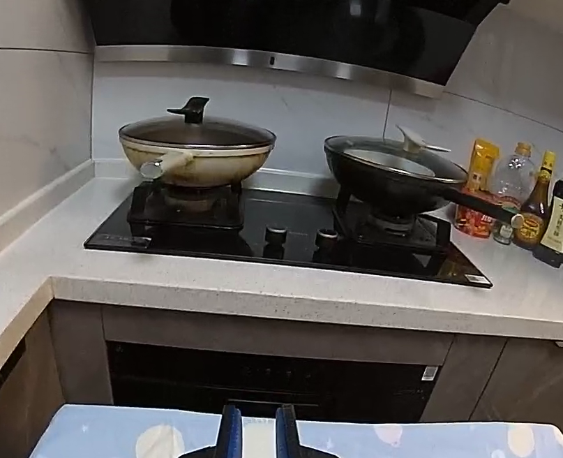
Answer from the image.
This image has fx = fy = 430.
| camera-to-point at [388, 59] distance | 0.992 m |
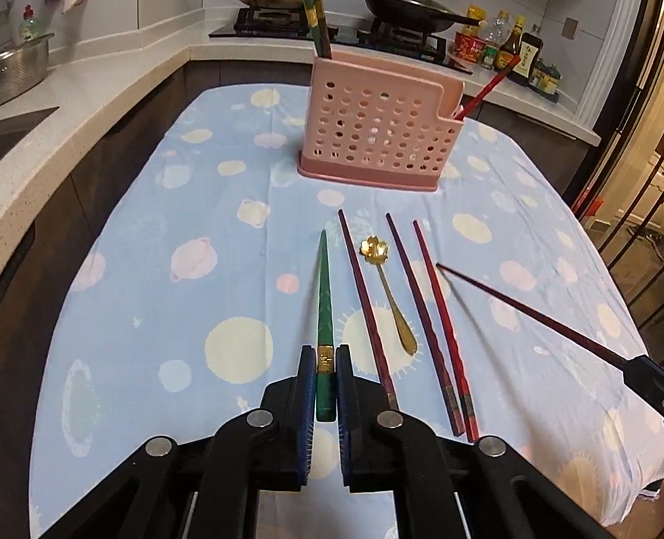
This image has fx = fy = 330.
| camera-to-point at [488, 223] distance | 0.392 m |
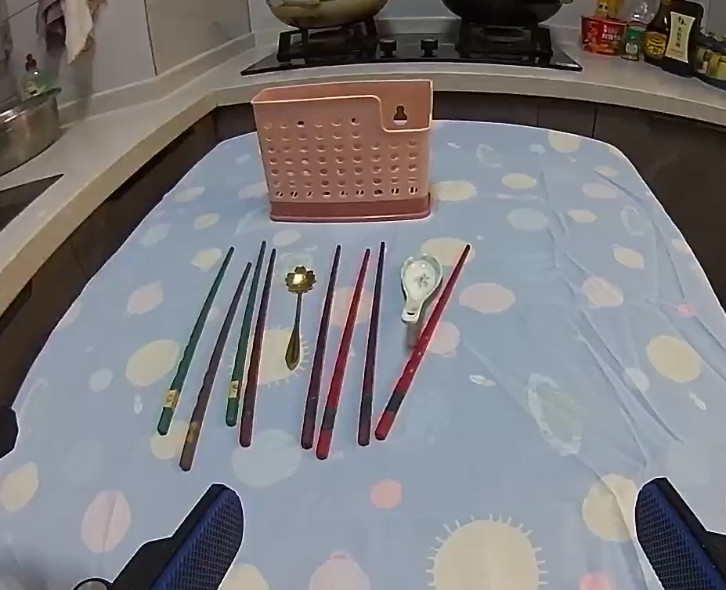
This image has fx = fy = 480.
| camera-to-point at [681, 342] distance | 0.356 m |
